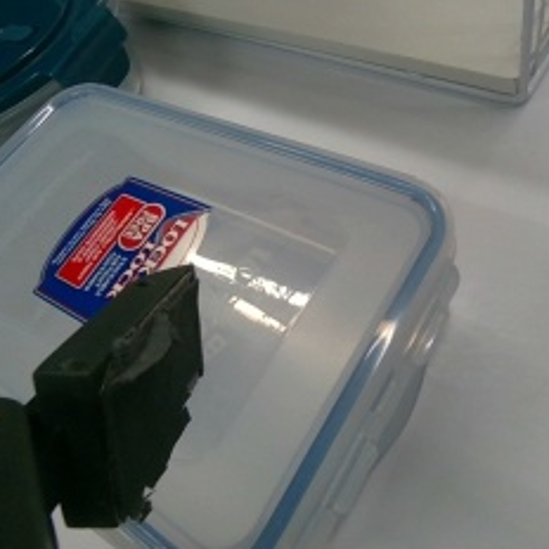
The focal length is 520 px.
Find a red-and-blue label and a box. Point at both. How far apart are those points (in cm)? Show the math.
Red-and-blue label: pixel (133, 235), depth ≈ 16.8 cm
Box: pixel (464, 36), depth ≈ 26.3 cm
Difference across the image ≈ 16.8 cm
Depth difference = 26.3 - 16.8 = 9.5 cm
Total distance = sqrt(difference across the image^2 + depth difference^2) = sqrt(16.8^2 + 9.5^2) = 19.3 cm
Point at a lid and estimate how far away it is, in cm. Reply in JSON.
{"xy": [5, 36], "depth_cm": 26.2}
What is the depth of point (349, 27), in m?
0.288
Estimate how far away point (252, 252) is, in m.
0.154
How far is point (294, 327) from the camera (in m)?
0.139
